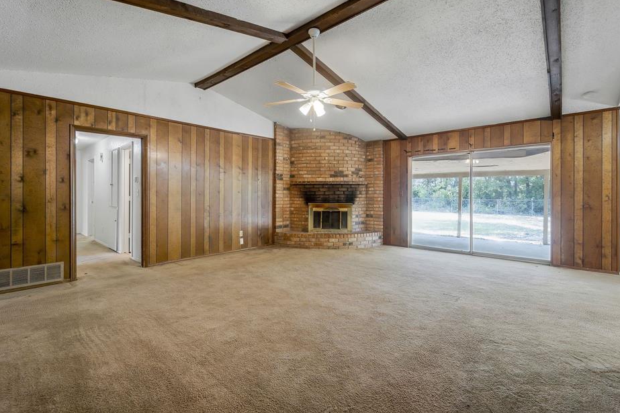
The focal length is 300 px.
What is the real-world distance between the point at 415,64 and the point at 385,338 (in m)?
3.43

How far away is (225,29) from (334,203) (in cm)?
426

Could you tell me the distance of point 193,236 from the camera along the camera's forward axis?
5.30m

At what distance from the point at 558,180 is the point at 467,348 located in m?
4.16

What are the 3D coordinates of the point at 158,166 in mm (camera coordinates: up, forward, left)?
(649, 4860, 2432)

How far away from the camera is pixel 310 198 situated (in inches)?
270

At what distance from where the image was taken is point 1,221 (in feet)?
11.6

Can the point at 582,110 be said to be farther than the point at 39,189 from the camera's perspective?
Yes

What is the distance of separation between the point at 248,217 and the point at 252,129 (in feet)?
5.91

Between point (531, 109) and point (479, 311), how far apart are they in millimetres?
3635

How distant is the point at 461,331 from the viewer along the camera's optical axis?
2504 mm

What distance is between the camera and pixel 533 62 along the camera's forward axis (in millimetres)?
3663

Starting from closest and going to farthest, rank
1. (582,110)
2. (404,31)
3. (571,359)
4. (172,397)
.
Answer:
(172,397), (571,359), (404,31), (582,110)

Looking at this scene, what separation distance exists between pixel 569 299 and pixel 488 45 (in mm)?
2992

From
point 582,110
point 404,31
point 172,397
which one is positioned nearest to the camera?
point 172,397

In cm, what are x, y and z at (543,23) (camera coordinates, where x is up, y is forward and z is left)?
(184, 302, -234)

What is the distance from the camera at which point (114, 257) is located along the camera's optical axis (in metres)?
5.50

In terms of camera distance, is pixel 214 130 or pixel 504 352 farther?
pixel 214 130

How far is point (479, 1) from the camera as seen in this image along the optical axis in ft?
9.42

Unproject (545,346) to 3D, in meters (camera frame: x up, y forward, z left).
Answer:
(-1.05, 2.27, -1.77)

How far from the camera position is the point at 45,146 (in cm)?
381

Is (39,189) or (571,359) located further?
(39,189)

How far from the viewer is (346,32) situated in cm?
352
